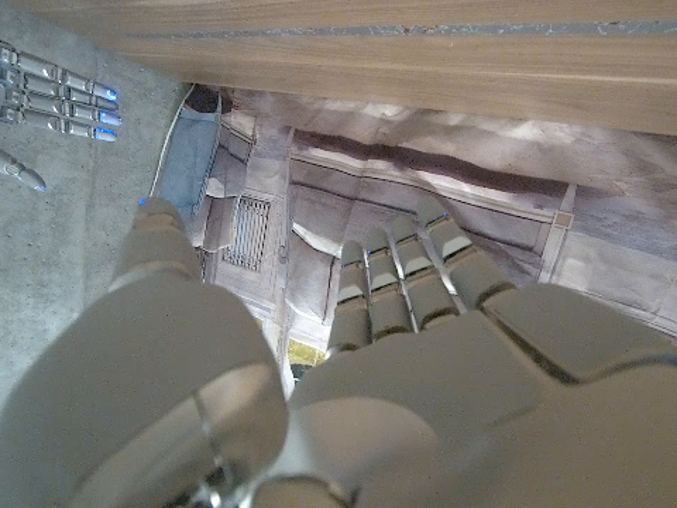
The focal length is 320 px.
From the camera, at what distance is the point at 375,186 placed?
640mm

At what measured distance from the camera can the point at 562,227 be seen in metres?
0.51

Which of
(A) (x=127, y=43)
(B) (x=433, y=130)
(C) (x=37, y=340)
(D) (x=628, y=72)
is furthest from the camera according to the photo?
(C) (x=37, y=340)

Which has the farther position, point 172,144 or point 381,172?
point 172,144

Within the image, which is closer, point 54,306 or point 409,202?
point 409,202

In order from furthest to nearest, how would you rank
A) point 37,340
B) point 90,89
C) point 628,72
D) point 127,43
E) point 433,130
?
point 37,340, point 127,43, point 433,130, point 90,89, point 628,72

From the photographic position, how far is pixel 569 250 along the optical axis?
1.655ft

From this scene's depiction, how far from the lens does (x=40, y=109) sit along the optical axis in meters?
0.44

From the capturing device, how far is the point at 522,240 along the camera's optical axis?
54.4 centimetres

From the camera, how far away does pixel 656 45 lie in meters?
0.26

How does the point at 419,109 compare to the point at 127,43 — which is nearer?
the point at 419,109

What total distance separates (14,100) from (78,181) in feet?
1.62

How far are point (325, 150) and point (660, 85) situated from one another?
1.767ft

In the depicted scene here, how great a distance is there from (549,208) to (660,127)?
16.4 centimetres

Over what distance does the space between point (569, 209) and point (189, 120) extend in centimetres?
96.3

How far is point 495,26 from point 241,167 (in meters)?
0.72

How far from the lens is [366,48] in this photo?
441mm

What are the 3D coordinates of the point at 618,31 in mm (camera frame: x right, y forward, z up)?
(246, 263, 179)

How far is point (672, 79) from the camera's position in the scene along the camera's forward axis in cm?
30.4

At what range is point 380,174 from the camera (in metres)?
0.64

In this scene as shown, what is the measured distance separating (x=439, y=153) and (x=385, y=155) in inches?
4.22

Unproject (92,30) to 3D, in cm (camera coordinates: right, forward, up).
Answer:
(-53.9, 75.2, 45.3)

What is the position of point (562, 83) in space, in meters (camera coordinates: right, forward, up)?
(0.276, 0.373, 0.192)
